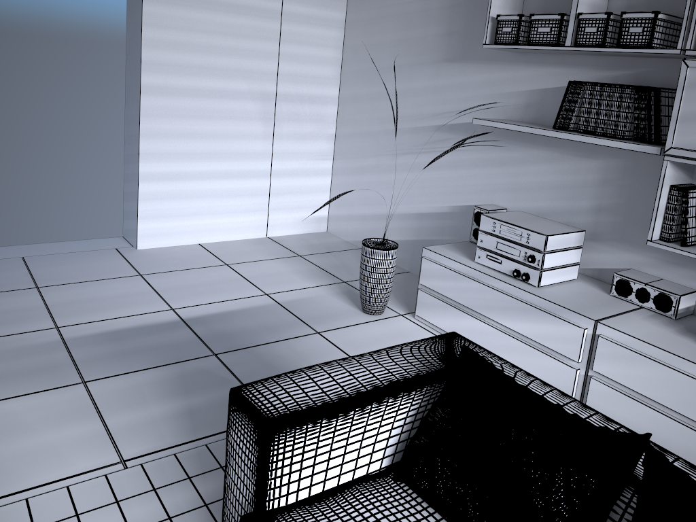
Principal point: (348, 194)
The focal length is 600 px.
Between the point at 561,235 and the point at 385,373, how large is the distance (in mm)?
1575

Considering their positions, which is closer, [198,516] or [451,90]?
[198,516]

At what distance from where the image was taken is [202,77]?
173 inches

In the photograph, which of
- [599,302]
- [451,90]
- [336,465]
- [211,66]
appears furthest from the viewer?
[211,66]

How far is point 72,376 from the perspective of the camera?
8.65 feet

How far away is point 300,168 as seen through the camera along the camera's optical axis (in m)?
5.05

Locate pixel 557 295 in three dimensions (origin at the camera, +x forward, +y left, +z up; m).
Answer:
(2.92, -1.02, -0.49)

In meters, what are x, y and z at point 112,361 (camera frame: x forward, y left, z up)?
(2.79, 1.10, -0.78)

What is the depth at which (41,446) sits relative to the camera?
216cm

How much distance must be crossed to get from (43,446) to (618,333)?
90.8 inches

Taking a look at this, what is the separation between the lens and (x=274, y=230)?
198 inches

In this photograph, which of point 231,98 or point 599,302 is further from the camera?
point 231,98

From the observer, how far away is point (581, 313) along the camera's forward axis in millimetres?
2707

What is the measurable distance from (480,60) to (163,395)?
2.69m

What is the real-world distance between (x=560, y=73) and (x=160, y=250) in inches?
118

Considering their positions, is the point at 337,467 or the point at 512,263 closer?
the point at 337,467

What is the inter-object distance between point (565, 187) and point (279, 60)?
2.44 m

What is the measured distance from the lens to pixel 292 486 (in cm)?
157

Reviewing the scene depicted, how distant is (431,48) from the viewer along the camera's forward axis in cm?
418

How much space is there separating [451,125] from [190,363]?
7.48 ft

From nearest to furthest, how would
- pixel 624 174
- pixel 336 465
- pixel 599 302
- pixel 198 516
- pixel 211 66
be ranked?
pixel 336 465
pixel 198 516
pixel 599 302
pixel 624 174
pixel 211 66

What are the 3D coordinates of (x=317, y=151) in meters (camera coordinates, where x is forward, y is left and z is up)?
(5.11, 0.26, 0.36)

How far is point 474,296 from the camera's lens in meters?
3.18
